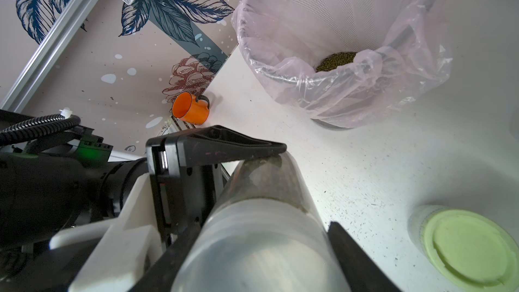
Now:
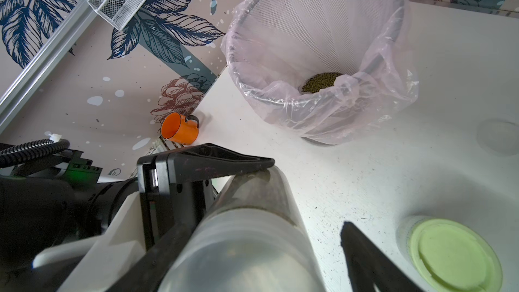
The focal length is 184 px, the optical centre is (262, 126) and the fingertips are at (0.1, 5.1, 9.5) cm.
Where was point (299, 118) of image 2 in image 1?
[312, 98]
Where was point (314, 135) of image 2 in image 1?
[328, 117]
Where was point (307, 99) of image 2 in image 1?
[323, 76]
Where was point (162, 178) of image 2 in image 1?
[172, 161]
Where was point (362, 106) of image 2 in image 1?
[383, 87]
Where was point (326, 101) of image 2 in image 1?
[344, 79]
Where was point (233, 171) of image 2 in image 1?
[244, 156]
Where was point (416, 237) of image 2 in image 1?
[431, 226]
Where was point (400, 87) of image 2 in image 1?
[430, 65]
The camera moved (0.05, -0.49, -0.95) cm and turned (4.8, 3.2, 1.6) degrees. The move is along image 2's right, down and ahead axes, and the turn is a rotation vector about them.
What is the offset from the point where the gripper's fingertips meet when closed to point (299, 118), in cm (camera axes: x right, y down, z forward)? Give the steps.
Match in image 1: (312, 98)
Lens distortion: small
Without the rotation = (312, 98) rotated by (-4.8, -3.2, -1.6) degrees = (300, 113)
Parallax in y = 113 - 118 = -5 px, too small to triangulate
Depth ≈ 22.4 cm
Right of the camera = (x - centre x) * depth / focal length = (299 - 262) * 22.4 / 184 = 4.5 cm
Down from the camera = (y - centre y) * depth / focal length = (118 - 126) * 22.4 / 184 = -1.0 cm
Offset = (right, down, depth) - fingertips = (4.5, -1.0, 22.4) - (0.1, 5.1, 9.5) = (4.4, -6.1, 12.9) cm
Would closing now pinch that exact spot? no
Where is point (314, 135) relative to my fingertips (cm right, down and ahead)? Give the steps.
Match in image 1: (328, 117)
Lens distortion: small
Without the rotation = (328, 117) rotated by (-4.8, -3.2, -1.6) degrees = (316, 131)
Parallax in y = 131 - 135 = -4 px, too small to triangulate
Depth ≈ 29.8 cm
Right of the camera = (x - centre x) * depth / focal length = (314 - 262) * 29.8 / 184 = 8.4 cm
Down from the camera = (y - centre y) * depth / focal length = (135 - 126) * 29.8 / 184 = 1.5 cm
Offset = (right, down, depth) - fingertips = (8.4, 1.5, 29.8) - (0.1, 5.1, 9.5) = (8.3, -3.6, 20.3) cm
Would closing now pinch that exact spot? no
